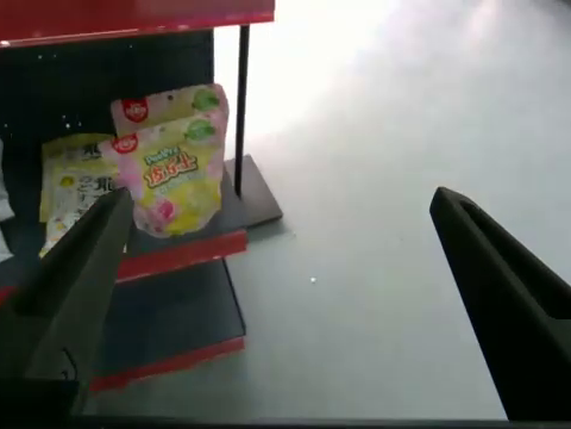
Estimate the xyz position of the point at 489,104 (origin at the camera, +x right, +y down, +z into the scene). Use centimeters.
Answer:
(94.4, -51.1, 190.8)

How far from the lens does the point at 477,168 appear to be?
1677 mm

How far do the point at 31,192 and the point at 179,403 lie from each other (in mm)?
615

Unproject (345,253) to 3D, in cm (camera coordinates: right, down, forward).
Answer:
(19.6, 12.9, 130.9)

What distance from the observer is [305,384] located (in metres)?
1.04

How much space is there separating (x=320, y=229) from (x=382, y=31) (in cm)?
131.1

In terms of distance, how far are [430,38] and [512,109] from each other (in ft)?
1.85

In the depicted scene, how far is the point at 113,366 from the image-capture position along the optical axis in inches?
35.17

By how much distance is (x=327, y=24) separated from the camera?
2059 mm

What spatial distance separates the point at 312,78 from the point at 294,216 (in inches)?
30.14

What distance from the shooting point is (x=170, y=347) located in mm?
940

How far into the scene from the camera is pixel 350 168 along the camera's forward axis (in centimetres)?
154.2

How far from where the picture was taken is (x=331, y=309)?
1.18 metres

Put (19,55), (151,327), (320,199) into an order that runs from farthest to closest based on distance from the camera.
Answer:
(320,199) > (151,327) > (19,55)

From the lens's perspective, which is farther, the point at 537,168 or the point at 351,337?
the point at 537,168

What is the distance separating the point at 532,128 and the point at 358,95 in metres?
0.80

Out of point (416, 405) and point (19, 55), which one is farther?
point (416, 405)

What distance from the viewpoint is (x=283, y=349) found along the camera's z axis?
1.08 metres

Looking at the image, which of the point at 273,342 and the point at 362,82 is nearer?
the point at 273,342

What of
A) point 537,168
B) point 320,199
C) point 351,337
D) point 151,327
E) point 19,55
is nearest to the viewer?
point 19,55

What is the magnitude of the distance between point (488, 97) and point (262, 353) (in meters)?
1.63

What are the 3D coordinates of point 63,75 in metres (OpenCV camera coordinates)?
(-0.385, -0.241, 0.649)

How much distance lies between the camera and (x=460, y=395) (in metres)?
1.10
